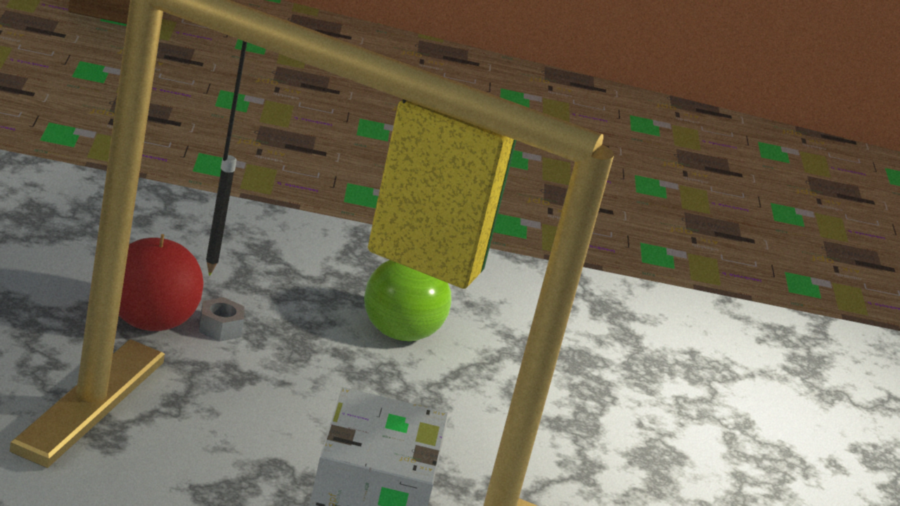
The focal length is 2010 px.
The range from the camera to the point at (762, 308) is 5.7 ft.
Of the point at (180, 123) and the sponge at (440, 195), the more distant from the viewpoint is the point at (180, 123).
Along the camera's viewing axis, the nut at (221, 319) is 5.0 ft out.
The range from the camera to the pencil at (220, 212) is 4.3 ft.
